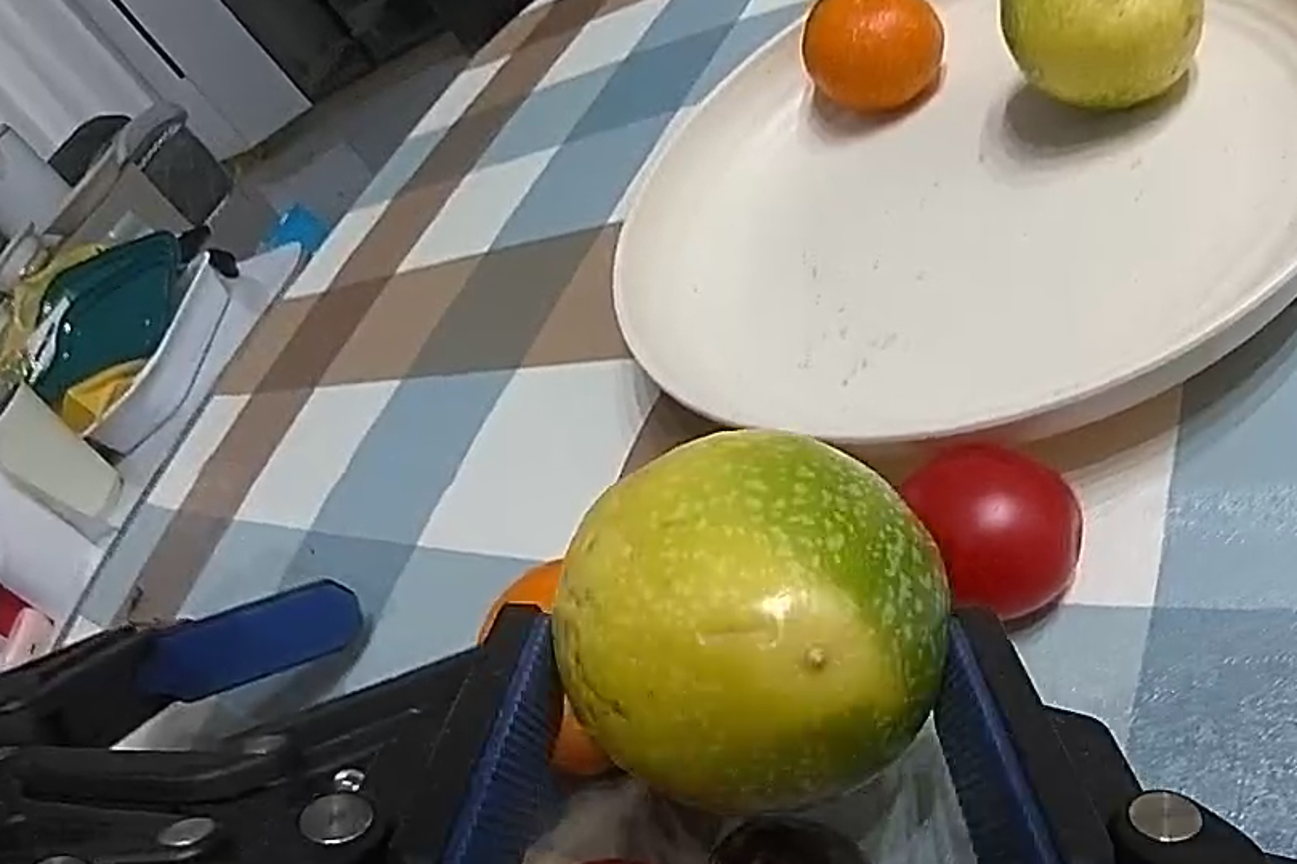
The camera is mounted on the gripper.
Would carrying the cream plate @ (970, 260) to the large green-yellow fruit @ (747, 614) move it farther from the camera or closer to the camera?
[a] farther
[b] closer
[b] closer
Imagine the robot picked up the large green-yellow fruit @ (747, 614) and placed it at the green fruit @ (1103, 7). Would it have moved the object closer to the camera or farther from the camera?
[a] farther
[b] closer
[a] farther
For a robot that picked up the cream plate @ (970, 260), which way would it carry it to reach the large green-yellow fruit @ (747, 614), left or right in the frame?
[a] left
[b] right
[a] left
